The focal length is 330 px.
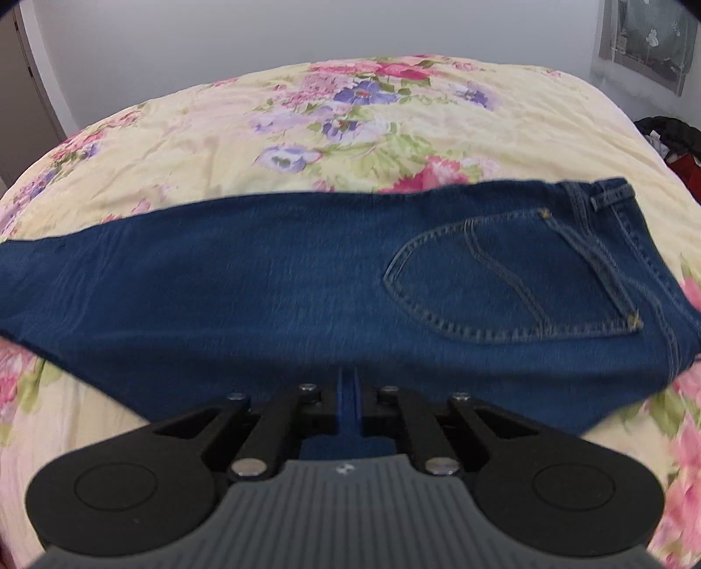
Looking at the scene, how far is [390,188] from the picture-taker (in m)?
0.30

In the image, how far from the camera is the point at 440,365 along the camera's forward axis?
18.3 cm

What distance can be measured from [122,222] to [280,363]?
0.982 feet

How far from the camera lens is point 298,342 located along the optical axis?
0.690 feet

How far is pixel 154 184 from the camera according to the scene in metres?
0.38

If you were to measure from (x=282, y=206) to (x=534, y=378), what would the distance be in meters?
0.26

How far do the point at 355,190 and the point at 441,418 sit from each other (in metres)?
0.26

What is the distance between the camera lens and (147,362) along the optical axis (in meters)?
0.22

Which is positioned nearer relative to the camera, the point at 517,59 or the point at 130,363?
the point at 130,363

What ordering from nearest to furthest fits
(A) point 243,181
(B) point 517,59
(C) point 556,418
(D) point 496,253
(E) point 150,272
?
(C) point 556,418 < (D) point 496,253 < (E) point 150,272 < (A) point 243,181 < (B) point 517,59

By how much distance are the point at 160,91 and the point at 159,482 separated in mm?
2425

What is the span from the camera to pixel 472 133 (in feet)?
1.16

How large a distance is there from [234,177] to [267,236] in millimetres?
121

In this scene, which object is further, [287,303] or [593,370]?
[287,303]

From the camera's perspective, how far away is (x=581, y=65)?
3.851 ft

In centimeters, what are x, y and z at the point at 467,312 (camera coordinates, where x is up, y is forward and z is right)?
(-1.1, 21.4, 8.1)

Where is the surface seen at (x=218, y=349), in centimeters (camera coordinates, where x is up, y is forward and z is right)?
(-3.8, 21.7, -9.1)

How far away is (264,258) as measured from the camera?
26.7 cm

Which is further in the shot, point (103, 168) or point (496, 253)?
point (103, 168)

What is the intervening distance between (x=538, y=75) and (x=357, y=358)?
71.5 centimetres

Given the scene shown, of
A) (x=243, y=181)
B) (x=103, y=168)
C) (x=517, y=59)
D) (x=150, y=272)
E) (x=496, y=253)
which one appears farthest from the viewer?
(x=517, y=59)

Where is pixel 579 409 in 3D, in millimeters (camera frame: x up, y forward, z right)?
(-68, 151, 137)

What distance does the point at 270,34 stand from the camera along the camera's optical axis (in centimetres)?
133.9
